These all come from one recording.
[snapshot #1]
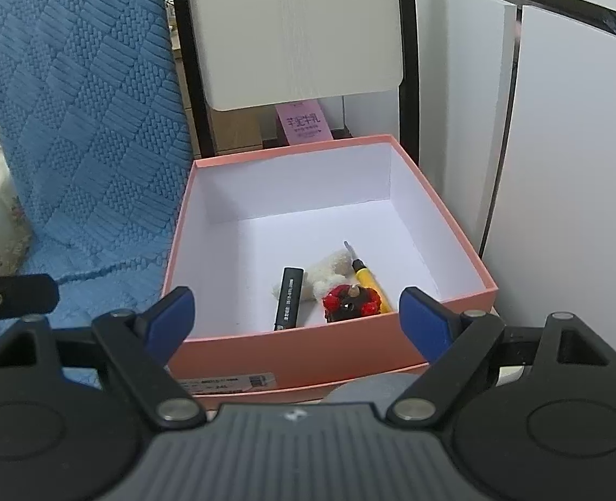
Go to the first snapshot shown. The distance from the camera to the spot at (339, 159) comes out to 56.6 centimeters.
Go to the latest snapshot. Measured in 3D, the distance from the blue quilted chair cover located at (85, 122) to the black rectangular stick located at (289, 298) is 39.7 centimeters.
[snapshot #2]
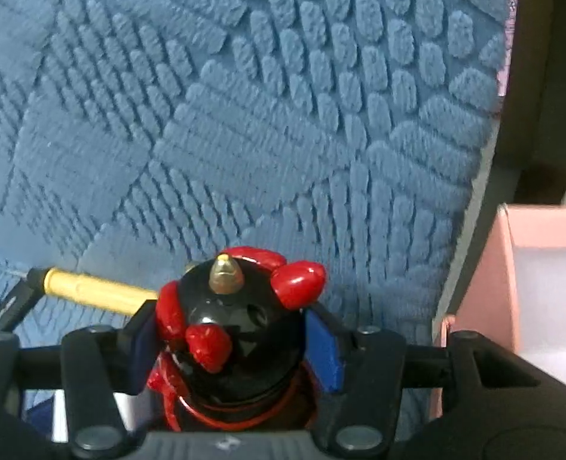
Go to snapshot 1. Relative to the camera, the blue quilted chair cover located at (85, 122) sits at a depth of 50.9 centimeters.
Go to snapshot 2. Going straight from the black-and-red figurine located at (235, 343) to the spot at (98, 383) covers 4.9 centimeters.
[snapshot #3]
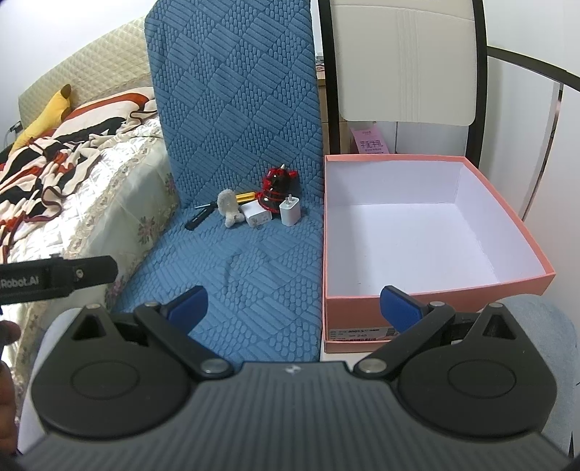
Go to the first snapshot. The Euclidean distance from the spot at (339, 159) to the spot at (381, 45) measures 17.6 centimeters.
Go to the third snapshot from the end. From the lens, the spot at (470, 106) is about 52.0 centimeters away.
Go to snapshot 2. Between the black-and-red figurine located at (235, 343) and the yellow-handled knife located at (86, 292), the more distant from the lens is the yellow-handled knife.
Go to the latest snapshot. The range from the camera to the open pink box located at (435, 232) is 46.0 centimeters.
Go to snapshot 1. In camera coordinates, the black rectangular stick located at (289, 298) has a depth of 43.7 centimeters.
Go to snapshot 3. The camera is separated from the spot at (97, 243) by 35.2 centimeters.
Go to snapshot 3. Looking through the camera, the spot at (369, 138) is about 117.6 centimeters away.
